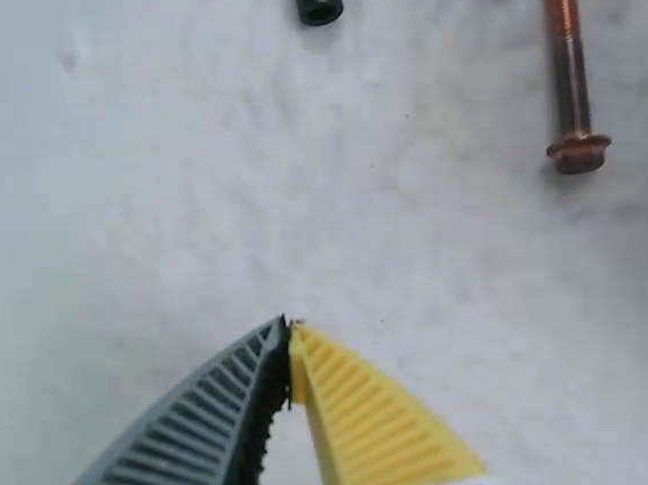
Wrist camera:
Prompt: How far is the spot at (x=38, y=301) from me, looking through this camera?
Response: 24.7 cm

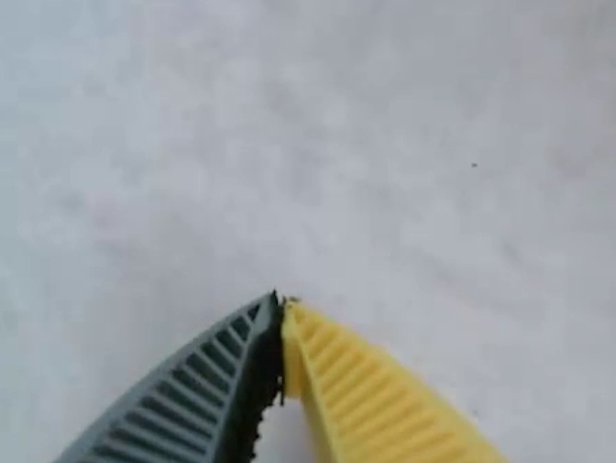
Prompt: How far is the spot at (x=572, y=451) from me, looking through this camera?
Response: 12.5 cm

